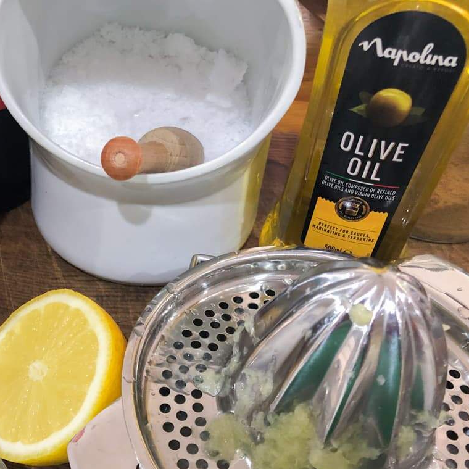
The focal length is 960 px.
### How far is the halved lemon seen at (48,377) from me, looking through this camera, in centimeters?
33.6 cm.

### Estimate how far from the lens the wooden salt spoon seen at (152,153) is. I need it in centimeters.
33.3 cm.

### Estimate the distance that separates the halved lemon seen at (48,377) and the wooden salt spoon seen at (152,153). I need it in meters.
0.086 m.

